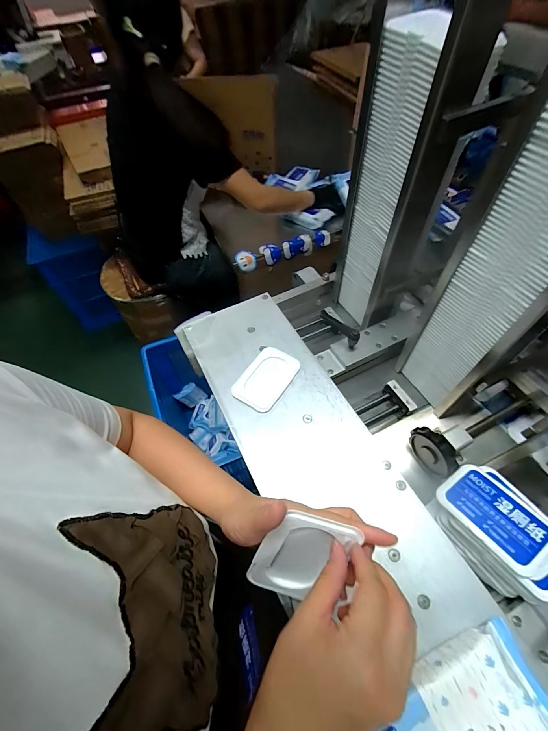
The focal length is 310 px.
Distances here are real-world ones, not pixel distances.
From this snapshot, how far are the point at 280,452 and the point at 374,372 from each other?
0.249 metres

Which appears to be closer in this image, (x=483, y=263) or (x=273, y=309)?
(x=483, y=263)

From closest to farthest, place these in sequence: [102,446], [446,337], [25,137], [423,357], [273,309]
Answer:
[102,446], [446,337], [423,357], [273,309], [25,137]

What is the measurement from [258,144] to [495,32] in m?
1.053

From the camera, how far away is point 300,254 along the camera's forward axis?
110.8cm

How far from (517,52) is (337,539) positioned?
0.494m

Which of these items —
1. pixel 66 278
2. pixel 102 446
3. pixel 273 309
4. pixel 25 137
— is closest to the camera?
pixel 102 446

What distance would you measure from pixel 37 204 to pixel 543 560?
2.014 metres

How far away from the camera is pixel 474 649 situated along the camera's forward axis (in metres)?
0.283

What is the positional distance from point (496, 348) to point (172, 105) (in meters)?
1.045

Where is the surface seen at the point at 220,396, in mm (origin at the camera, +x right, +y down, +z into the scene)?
(-86, 51, 486)

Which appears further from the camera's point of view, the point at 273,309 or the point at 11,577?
the point at 273,309

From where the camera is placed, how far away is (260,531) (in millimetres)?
233

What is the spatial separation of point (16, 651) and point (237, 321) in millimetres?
491

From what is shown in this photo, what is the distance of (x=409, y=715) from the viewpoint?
261mm

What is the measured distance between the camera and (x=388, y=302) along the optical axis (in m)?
0.553

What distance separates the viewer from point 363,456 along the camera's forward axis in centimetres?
43.3

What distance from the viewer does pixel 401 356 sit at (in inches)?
21.06

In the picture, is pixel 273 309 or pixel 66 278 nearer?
pixel 273 309

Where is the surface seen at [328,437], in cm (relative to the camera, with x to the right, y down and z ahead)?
(7.9, 10.7, 45.0)

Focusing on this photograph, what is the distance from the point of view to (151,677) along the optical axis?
17.6 cm

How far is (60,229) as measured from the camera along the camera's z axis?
1473 mm

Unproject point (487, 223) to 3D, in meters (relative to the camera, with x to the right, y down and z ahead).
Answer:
(0.214, -0.142, 0.321)
